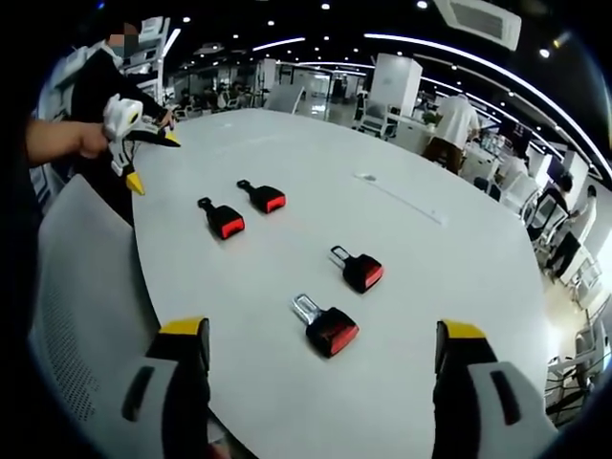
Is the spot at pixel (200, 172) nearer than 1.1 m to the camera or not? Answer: yes
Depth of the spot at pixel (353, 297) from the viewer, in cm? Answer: It's 27.3 cm away.
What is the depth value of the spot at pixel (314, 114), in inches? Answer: 184.3 in.
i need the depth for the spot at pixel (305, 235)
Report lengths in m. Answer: 0.360 m or so.
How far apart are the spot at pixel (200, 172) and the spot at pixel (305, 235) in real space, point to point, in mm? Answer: It's about 402 mm.
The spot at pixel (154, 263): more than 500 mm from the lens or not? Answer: no
